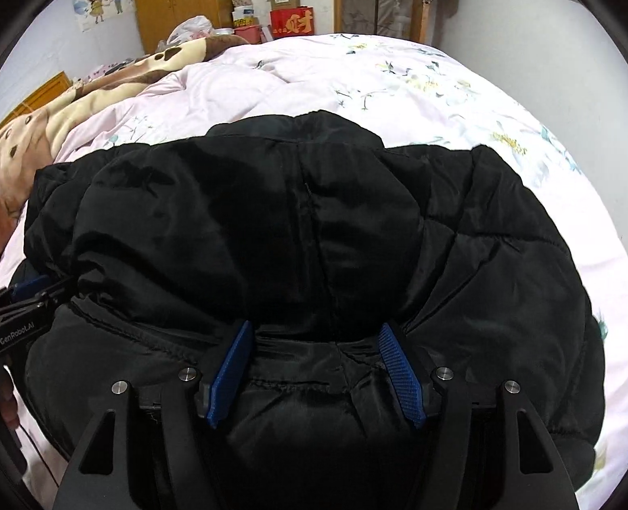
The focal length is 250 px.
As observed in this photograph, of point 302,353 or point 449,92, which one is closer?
point 302,353

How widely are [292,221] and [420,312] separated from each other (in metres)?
0.08

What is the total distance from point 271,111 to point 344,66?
0.800 ft

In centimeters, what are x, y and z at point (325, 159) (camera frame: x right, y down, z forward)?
(0.5, -4.6, 11.3)

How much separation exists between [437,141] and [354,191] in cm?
22.9

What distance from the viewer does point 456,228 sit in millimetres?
126

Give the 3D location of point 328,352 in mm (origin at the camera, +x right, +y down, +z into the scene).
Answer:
(7, 47, 114)

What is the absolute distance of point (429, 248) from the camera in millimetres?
120

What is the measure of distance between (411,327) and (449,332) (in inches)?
0.81

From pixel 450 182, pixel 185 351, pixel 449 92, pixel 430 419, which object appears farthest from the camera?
pixel 449 92

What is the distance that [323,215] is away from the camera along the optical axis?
4.44 inches

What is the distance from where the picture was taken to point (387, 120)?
294mm

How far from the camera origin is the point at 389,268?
11.3 cm

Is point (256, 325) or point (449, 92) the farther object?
point (449, 92)

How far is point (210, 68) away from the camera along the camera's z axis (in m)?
0.45

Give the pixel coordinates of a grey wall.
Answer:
[559, 53]

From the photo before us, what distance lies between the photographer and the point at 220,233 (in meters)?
0.11

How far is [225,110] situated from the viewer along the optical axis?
1.134 feet
